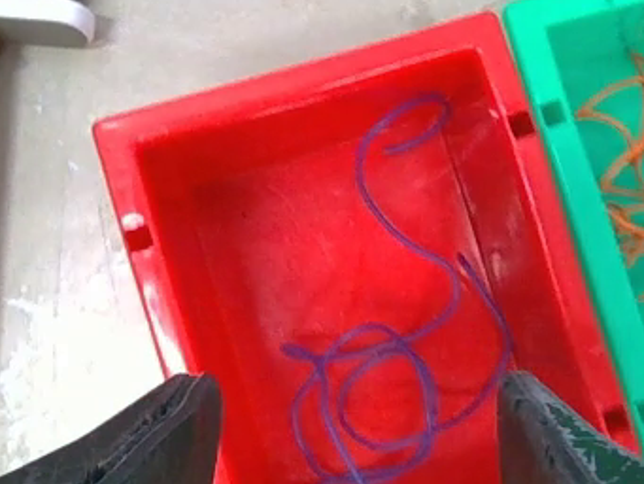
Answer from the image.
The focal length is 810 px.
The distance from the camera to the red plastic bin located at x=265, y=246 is 12 in.
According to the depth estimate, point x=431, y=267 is 12 in from the camera.
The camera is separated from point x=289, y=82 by 9 in.
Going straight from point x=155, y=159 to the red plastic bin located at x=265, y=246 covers 3 in.
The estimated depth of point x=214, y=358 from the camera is 10 in.
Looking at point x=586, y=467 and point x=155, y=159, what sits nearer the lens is point x=586, y=467.
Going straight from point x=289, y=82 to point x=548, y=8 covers 3 in.
